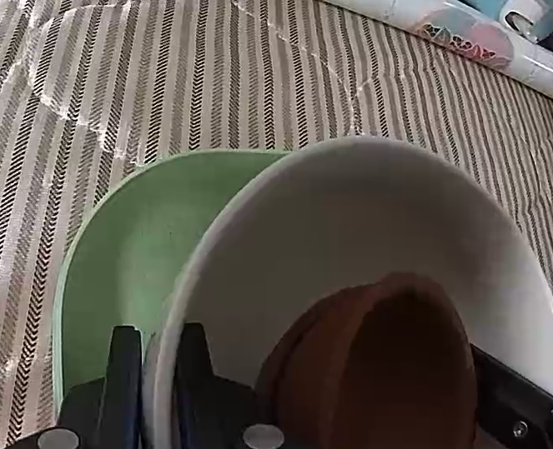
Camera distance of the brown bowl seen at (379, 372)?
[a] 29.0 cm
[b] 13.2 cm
b
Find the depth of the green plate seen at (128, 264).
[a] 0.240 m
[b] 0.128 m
b
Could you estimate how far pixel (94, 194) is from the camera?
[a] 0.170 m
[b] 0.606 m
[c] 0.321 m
a
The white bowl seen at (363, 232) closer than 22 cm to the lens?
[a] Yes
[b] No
a
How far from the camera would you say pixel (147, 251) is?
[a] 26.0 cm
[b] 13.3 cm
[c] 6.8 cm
b
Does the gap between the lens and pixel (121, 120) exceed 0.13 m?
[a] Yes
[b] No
a
